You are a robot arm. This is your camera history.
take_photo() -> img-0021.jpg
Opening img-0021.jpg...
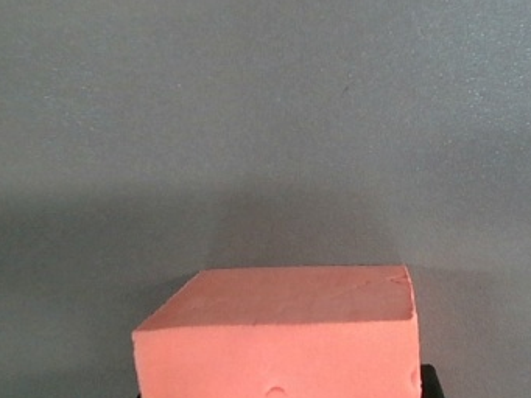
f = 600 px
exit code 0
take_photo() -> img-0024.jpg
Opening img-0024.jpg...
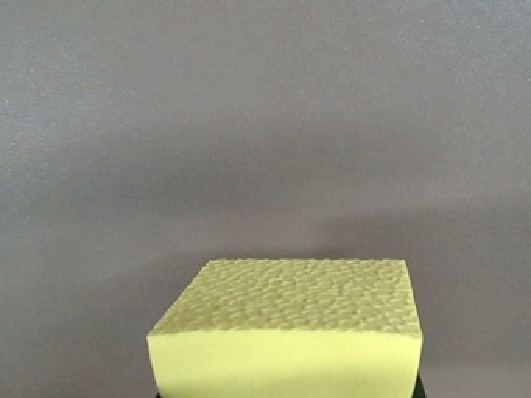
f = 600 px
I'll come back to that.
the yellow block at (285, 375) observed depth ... 126 mm
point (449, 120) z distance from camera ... 219 mm
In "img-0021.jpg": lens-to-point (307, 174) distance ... 180 mm
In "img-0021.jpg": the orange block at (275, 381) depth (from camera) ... 125 mm
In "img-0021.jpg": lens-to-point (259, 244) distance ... 183 mm
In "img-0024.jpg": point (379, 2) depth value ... 214 mm
